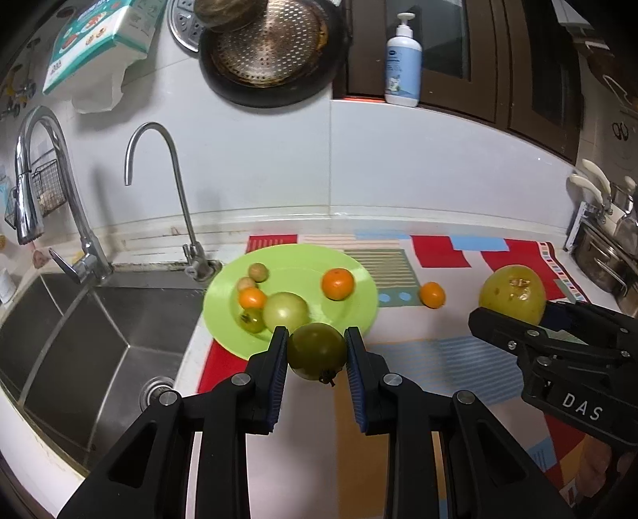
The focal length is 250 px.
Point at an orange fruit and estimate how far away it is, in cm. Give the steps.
Position in the image: (337, 282)
Edges: (321, 284), (354, 284)
Size in the image = 354 - 321 = 33 px
True size ≈ 4.1 cm
Distance = focal length * true size / size in the image = 250 * 4.1 / 33 = 31.1 cm
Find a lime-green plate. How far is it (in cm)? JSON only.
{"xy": [298, 267], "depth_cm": 36.6}
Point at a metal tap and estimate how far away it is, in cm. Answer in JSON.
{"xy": [198, 269], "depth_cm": 35.6}
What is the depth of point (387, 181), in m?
0.396
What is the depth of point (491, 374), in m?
0.210
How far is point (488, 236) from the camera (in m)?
0.432
